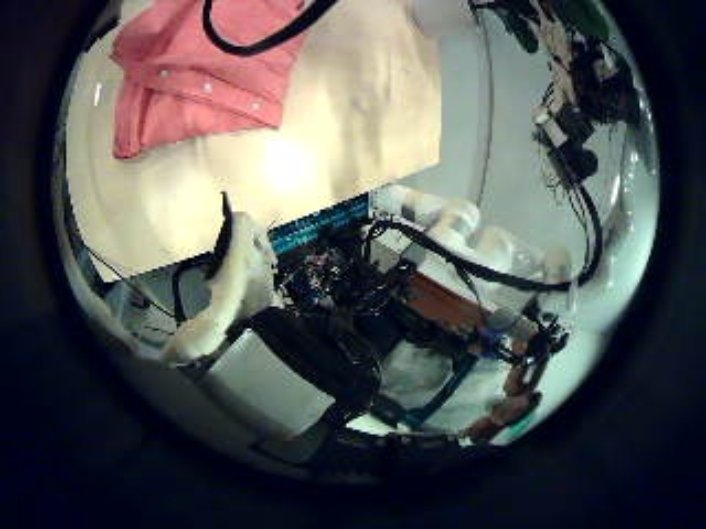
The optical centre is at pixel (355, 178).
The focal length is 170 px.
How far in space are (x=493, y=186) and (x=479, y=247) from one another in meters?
0.924

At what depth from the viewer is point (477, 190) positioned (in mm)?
1011

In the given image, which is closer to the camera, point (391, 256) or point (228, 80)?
point (228, 80)

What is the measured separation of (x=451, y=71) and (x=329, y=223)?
46.38 inches

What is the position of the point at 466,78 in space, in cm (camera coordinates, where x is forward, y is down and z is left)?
(83.5, -64.3, -71.0)

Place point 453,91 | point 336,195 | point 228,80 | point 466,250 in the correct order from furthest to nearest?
point 453,91 → point 336,195 → point 466,250 → point 228,80

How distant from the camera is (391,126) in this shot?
0.473 metres

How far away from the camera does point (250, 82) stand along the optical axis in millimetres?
192

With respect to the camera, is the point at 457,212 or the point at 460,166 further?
the point at 460,166

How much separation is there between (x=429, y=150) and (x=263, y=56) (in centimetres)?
64.0

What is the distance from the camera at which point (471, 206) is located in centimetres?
33.9

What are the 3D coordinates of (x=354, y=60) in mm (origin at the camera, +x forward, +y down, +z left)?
(343, -279, 3)

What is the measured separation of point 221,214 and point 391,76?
0.531 metres

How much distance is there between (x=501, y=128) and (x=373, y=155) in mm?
933

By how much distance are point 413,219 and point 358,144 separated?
25.0 centimetres

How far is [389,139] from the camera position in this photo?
479 millimetres

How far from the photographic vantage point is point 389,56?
0.406 m

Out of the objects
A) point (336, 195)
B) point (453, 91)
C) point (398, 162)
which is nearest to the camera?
point (336, 195)

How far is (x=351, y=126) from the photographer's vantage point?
385 millimetres

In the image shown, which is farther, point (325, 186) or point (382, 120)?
point (382, 120)

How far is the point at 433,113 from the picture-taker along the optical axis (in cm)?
61.7

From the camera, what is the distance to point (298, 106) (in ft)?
0.972

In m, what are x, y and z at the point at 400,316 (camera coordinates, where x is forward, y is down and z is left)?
(0.548, 0.567, -0.185)
